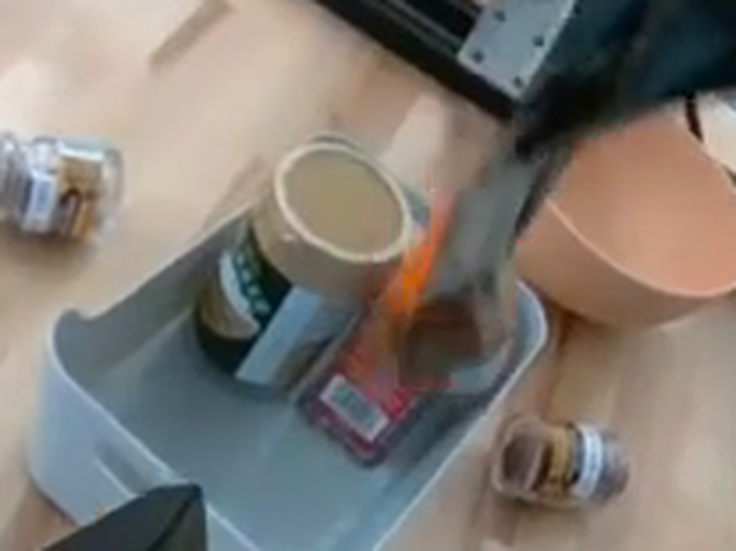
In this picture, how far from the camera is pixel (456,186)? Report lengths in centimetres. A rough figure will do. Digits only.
66

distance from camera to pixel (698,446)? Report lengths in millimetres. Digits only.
622

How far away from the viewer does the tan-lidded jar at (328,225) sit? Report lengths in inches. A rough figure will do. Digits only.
17

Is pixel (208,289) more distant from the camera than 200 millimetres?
Yes

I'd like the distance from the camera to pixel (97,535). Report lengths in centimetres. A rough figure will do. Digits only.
9

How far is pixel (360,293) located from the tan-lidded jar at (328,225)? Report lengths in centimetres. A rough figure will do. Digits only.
3

